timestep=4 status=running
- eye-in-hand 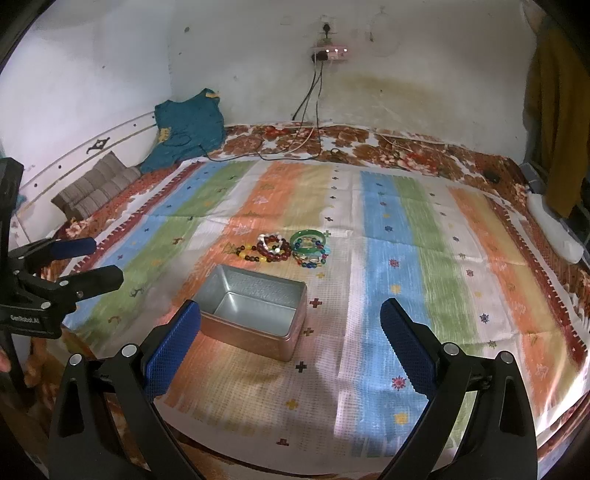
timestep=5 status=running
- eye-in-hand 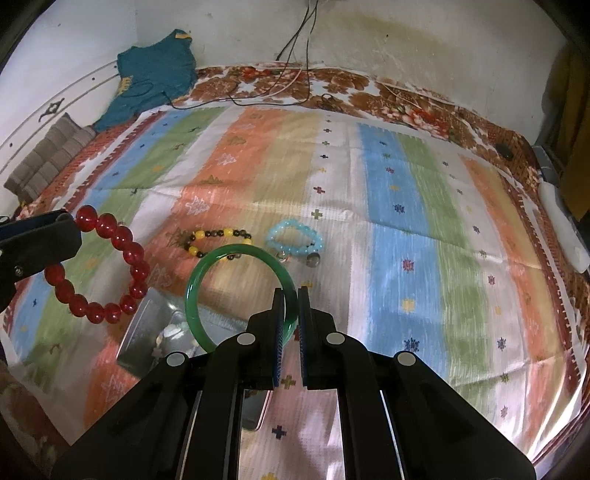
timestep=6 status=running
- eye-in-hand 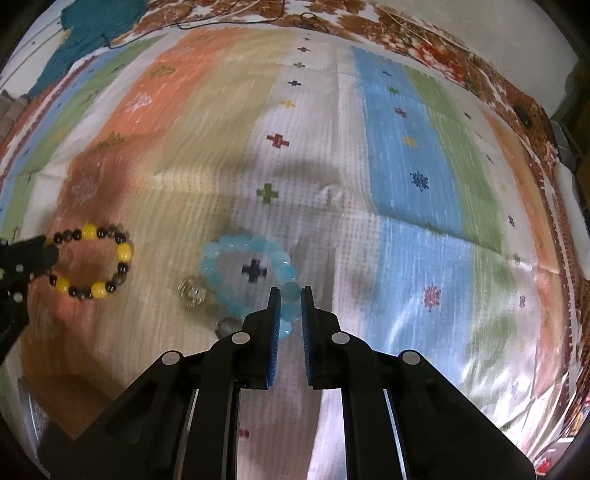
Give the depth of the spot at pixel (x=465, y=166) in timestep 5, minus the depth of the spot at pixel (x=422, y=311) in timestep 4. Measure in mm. 172
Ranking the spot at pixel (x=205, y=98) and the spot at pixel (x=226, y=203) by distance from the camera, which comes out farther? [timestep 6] spot at pixel (x=205, y=98)
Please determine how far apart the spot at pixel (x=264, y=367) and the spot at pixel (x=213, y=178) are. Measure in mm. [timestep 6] 140
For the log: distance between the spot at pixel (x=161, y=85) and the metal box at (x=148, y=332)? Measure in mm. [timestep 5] 890
